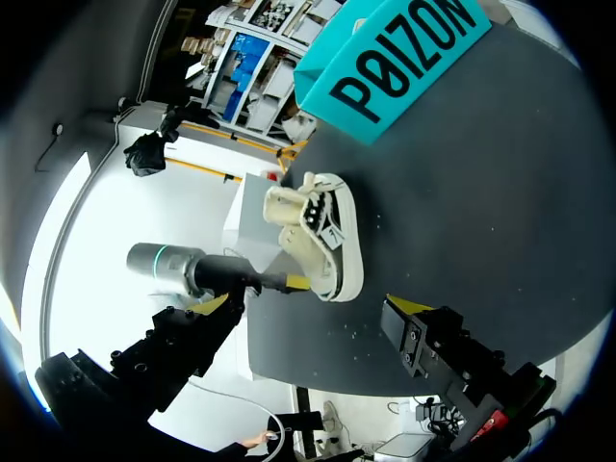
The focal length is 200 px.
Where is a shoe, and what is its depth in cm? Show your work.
Position in the image: (315, 216)
Endpoints: (298, 190), (360, 291)
Span in pixels = sqrt((360 - 298)^2 + (291 - 190)^2) = 119 px
Physical span ≈ 18.9 cm
Distance from the camera = focal length * physical span / span in pixels = 200 * 18.9 / 119 = 31.8 cm
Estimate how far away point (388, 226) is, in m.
0.28
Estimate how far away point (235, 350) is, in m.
1.32
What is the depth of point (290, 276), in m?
0.31
